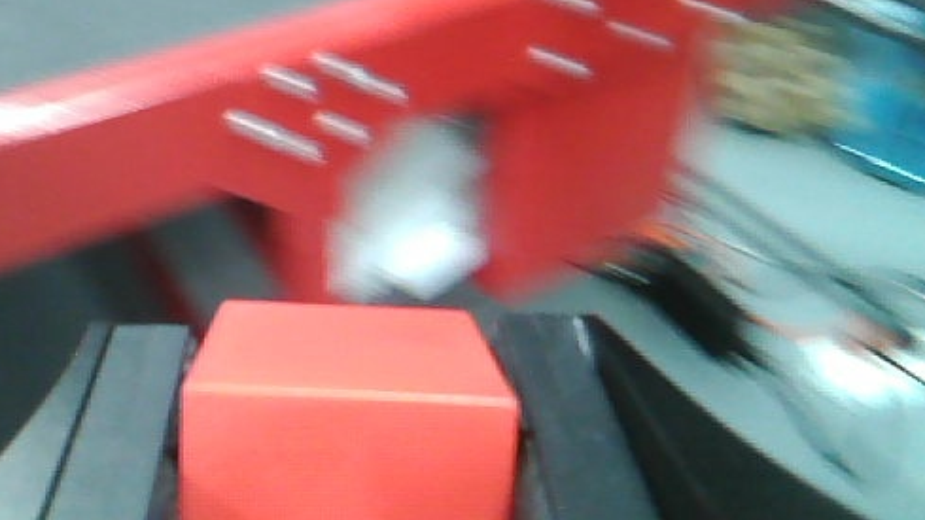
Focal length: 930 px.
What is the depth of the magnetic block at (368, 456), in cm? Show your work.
Physical size ≈ 3.3 cm
Edges: (180, 456), (517, 456)
Apparent size = 517 - 180 = 337 px
Distance = focal length * physical size / apparent size = 930 * 3.3 / 337 = 9.1 cm
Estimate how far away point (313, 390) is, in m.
0.090
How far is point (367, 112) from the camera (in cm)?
68.3
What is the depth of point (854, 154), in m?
1.690
